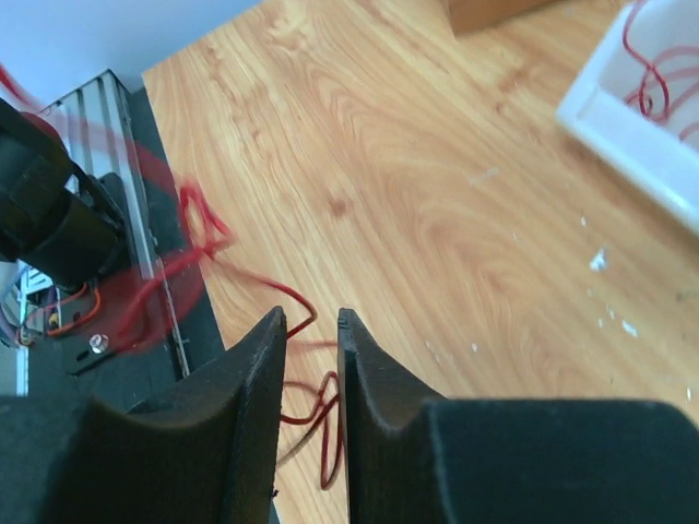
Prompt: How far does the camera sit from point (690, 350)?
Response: About 23.5 centimetres.

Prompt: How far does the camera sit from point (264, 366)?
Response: About 9.9 centimetres.

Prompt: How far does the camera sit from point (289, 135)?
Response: About 40.8 centimetres.

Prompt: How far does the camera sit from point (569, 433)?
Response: About 3.3 centimetres.

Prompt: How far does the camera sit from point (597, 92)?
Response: About 27.4 centimetres.

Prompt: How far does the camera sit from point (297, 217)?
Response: About 35.6 centimetres.

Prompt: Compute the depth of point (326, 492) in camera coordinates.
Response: About 25.1 centimetres.

